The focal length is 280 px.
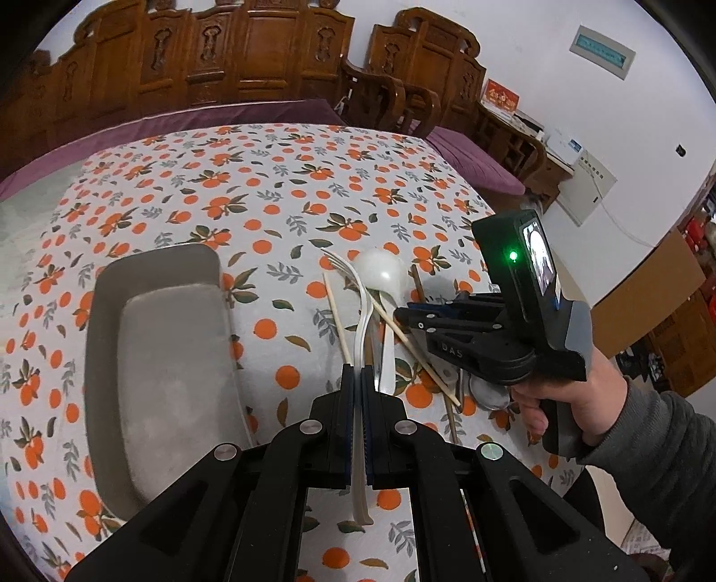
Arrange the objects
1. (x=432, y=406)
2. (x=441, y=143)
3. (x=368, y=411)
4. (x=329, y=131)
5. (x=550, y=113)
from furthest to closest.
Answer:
(x=550, y=113), (x=441, y=143), (x=329, y=131), (x=432, y=406), (x=368, y=411)

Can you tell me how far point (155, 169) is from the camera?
32.5 cm

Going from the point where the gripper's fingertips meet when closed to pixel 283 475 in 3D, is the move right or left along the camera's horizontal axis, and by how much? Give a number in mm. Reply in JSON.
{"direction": "left", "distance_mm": 18}

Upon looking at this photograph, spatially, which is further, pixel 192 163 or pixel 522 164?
pixel 522 164

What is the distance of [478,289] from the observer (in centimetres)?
34.7

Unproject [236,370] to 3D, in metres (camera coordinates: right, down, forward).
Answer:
(-0.100, 0.055, 0.210)

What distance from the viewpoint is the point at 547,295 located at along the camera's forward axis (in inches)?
5.68

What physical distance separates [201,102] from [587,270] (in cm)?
219.9

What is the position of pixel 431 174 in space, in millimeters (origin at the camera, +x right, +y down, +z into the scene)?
(155, -272, 517)

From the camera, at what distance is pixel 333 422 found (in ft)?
0.284

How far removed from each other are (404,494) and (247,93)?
1.303 m

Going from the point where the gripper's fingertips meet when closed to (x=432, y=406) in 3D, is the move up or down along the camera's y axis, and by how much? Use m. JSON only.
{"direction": "down", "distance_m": 0.060}

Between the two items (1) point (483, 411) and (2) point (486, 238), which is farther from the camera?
(1) point (483, 411)

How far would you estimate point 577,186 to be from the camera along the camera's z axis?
118.4 cm

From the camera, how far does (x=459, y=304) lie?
249 millimetres

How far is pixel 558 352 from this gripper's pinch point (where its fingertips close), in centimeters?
12.1

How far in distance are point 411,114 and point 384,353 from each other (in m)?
0.872

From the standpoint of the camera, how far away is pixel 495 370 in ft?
0.507

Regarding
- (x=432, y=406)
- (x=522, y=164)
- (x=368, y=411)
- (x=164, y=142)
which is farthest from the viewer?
(x=522, y=164)

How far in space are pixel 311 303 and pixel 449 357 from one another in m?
0.142

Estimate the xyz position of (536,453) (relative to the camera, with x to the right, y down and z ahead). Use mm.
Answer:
(205, 170, 231)

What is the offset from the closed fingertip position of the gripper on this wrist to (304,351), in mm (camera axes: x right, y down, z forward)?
(-47, 6, 107)

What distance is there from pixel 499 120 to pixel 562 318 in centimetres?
145.6

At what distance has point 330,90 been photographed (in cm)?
93.8

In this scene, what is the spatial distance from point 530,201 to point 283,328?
5.920 ft

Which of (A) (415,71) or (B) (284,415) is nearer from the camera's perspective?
(B) (284,415)

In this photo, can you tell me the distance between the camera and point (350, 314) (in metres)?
0.272
